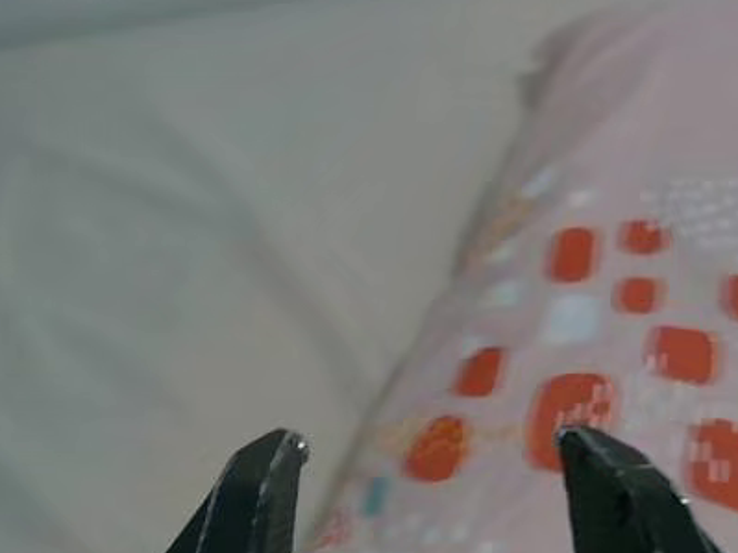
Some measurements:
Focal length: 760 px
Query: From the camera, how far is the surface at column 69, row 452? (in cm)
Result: Somewhere near 45.8 cm.
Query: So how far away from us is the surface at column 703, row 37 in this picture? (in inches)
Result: 19.0 in.
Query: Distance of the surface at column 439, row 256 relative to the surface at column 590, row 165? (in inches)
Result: Straight line: 6.4 in.
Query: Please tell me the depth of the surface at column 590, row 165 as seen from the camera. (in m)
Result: 0.404 m, roughly.
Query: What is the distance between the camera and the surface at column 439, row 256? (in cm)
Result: It's about 54.5 cm away.
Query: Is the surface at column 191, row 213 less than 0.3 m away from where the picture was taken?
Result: nope
